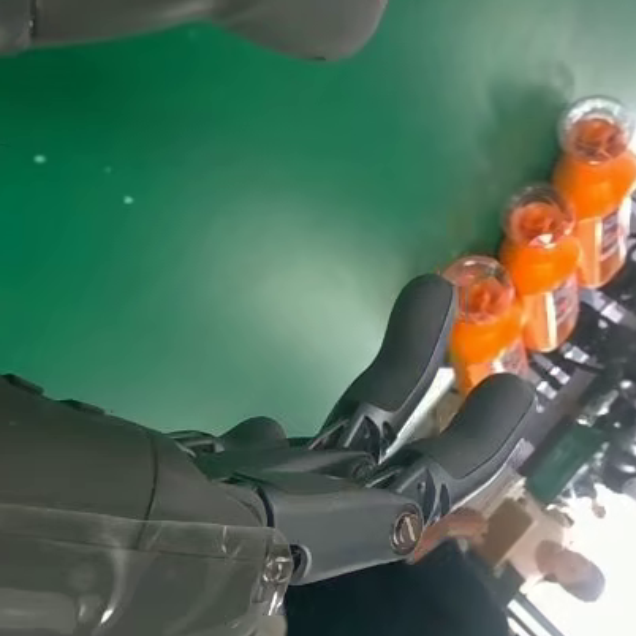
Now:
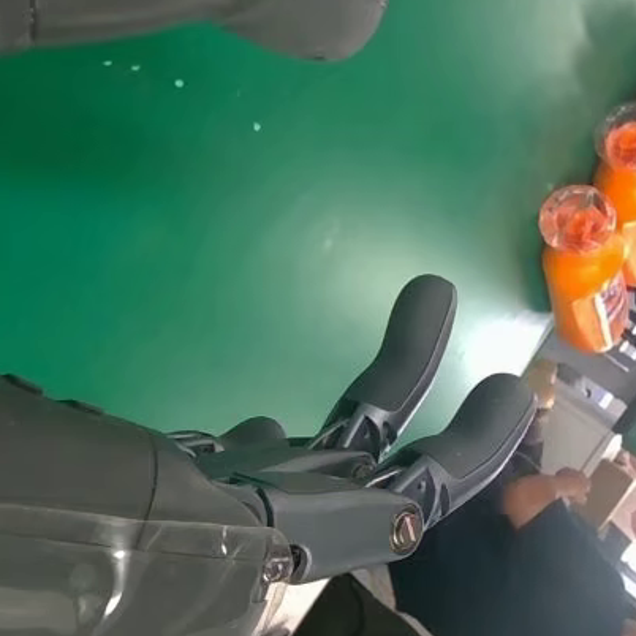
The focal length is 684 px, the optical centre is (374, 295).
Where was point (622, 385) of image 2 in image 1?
[533, 427]
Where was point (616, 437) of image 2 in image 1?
[521, 479]
